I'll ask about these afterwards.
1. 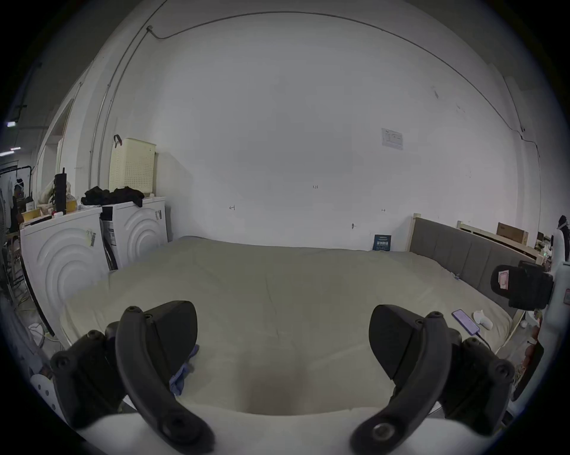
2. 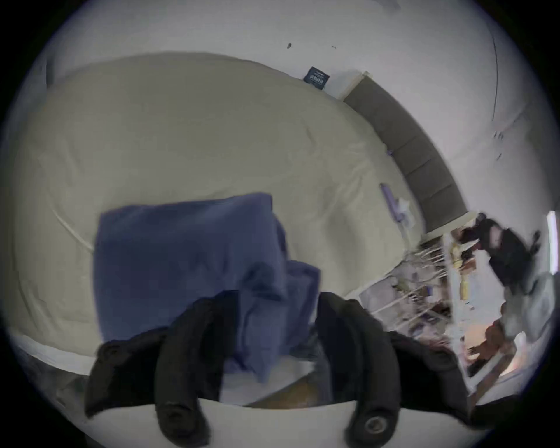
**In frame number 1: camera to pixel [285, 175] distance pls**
1.23 meters

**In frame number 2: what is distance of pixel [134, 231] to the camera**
0.14 meters

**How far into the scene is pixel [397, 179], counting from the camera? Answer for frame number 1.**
1.21 meters

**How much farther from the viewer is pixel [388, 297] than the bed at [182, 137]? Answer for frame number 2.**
0.96 meters

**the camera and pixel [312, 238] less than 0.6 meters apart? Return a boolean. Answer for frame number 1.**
False

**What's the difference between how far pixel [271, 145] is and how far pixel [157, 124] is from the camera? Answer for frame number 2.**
0.11 meters

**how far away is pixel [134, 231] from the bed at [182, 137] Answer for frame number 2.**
0.18 meters

